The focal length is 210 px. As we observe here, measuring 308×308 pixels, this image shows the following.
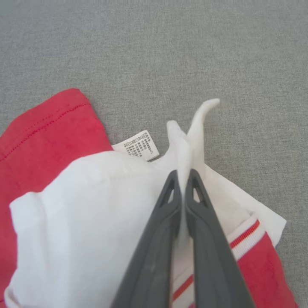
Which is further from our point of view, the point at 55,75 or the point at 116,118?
the point at 55,75

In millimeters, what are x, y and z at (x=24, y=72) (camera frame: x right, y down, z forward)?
(-125, -79, 230)

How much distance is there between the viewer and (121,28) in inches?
9.30

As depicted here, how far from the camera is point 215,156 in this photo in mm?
163

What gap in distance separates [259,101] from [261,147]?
0.044 meters

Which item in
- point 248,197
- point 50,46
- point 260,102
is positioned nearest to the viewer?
point 248,197

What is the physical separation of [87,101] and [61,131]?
33 mm

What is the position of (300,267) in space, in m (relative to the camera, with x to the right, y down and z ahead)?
(0.104, 0.081, 0.126)

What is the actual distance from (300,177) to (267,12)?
0.187 m

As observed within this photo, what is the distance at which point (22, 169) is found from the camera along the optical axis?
18.4cm

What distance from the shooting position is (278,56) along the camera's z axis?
19.0cm

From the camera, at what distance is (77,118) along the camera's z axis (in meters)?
0.187

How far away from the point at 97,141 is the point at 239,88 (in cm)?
13.1

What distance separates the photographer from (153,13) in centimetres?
23.9

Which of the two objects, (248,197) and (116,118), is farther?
(116,118)

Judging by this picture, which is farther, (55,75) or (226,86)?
(55,75)

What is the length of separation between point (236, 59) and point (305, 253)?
0.179 m

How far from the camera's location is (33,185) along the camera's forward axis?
0.583ft

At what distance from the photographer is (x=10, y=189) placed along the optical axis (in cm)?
18.1

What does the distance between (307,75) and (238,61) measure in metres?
0.065

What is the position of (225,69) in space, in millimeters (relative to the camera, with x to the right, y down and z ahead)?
(66, -79, 193)

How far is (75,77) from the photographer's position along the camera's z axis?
0.217 metres

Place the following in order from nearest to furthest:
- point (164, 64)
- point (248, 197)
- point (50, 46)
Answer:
1. point (248, 197)
2. point (164, 64)
3. point (50, 46)
